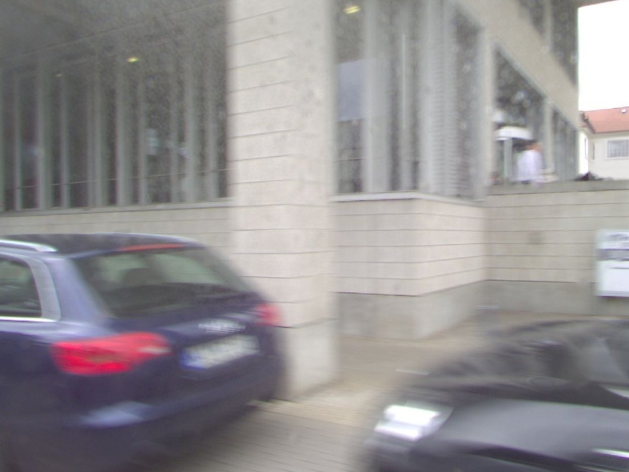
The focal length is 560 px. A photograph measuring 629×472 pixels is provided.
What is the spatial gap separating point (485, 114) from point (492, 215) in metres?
1.67

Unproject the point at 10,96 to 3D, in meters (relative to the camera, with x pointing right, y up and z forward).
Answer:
(-7.18, 3.19, 14.32)

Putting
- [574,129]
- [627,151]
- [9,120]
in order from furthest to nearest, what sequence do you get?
[627,151], [574,129], [9,120]

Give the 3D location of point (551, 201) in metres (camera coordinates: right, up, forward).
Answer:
(3.85, 0.55, 8.74)

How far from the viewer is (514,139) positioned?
12709 millimetres

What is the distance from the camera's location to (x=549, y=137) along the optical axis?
1396cm

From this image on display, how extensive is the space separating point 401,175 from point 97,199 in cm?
617

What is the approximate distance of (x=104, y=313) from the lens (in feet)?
10.1

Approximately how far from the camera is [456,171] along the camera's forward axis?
29.9 feet

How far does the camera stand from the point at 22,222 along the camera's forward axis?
11660 mm

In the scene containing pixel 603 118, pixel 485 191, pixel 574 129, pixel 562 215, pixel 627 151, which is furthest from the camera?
pixel 603 118

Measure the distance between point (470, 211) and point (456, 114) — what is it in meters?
1.62

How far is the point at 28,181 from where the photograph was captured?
14669 millimetres

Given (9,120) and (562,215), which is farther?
(9,120)

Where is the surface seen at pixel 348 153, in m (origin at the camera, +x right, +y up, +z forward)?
(0.60, 1.33, 9.40)

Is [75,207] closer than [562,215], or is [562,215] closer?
[562,215]

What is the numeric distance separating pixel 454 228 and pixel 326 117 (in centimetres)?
350

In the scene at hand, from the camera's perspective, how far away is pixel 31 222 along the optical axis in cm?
1148

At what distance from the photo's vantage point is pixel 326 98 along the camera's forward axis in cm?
525

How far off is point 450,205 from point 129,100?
5.87 meters

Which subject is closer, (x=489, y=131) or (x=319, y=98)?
(x=319, y=98)

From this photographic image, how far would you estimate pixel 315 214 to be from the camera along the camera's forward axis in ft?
16.6

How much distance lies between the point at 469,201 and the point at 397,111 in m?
2.06
